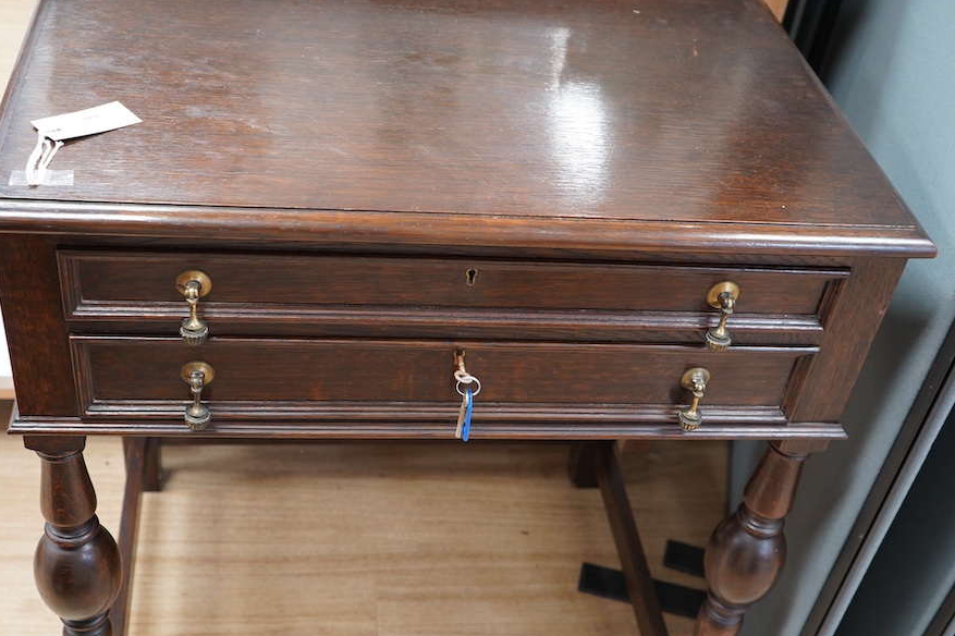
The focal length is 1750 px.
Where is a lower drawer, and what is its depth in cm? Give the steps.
Location: (426, 380)
Edge pixels: (77, 375), (785, 380)
Apparent span = √((785 − 77)² + (380 − 375)²) = 708 px
Physical span ≈ 50.5 cm
Distance from the camera = focal length × physical span / apparent span = 1750 × 50.5 / 708 = 124.8 cm
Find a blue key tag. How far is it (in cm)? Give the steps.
Location: (466, 396)
Edge pixels: (463, 351), (465, 440)
Apparent span = √((465 − 463)² + (440 − 351)²) = 89 px
Physical span ≈ 6.4 cm
Distance from the camera = focal length × physical span / apparent span = 1750 × 6.4 / 89 = 125.8 cm
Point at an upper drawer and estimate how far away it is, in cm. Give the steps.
Location: (435, 294)
Edge pixels: (64, 289), (821, 300)
Apparent span = √((821 − 64)² + (300 − 289)²) = 757 px
Physical span ≈ 51.9 cm
Distance from the camera = focal length × physical span / apparent span = 1750 × 51.9 / 757 = 120.0 cm
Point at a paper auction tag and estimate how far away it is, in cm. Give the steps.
Location: (71, 131)
Edge pixels: (25, 168), (125, 106)
Apparent span = √((125 − 25)² + (168 − 106)²) = 118 px
Physical span ≈ 8.0 cm
Distance from the camera = focal length × physical span / apparent span = 1750 × 8.0 / 118 = 118.6 cm
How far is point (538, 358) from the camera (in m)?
1.240
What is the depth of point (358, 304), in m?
1.198
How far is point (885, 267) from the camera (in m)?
1.206
